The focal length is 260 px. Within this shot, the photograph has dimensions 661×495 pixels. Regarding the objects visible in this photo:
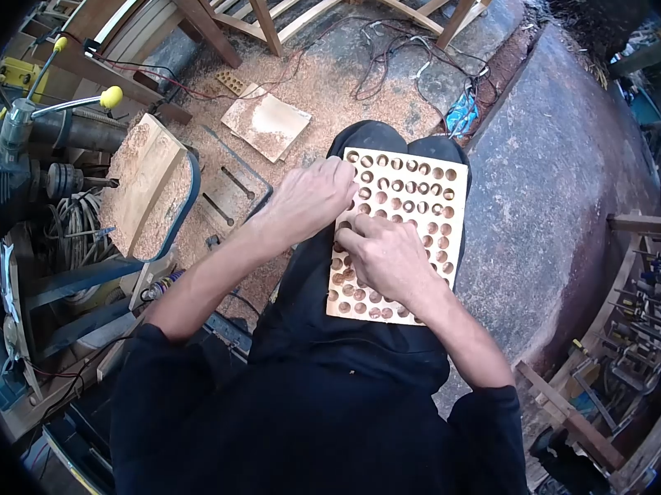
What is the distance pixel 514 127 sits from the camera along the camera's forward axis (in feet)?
2.320

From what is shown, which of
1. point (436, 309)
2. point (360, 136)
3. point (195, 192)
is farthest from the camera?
point (195, 192)

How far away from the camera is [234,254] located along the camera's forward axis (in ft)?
0.898

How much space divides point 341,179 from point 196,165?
11.44 inches

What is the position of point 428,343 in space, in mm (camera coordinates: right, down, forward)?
(151, 151, 356)

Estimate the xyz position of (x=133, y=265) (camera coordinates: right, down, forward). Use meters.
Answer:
(-0.633, 0.063, 0.633)

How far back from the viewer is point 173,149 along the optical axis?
1.162 feet

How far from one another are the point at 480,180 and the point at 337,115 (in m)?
0.534

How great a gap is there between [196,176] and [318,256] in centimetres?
26.4

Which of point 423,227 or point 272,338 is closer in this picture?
point 423,227

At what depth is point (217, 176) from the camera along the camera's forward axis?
763 millimetres

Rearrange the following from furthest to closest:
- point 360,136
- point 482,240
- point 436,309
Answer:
point 482,240 > point 360,136 > point 436,309

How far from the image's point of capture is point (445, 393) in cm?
81.8

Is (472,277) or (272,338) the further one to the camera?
(472,277)

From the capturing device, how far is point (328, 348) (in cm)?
35.5

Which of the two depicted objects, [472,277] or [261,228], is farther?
[472,277]

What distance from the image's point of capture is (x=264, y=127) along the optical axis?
73.6cm

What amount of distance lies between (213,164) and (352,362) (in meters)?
0.731

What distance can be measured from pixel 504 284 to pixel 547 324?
35.4cm

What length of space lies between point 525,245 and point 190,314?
1025mm

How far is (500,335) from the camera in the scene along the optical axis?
79.1 cm

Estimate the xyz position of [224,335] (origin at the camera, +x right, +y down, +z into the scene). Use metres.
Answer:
(-0.393, 0.325, 0.845)

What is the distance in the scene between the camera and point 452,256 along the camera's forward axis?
12.61 inches
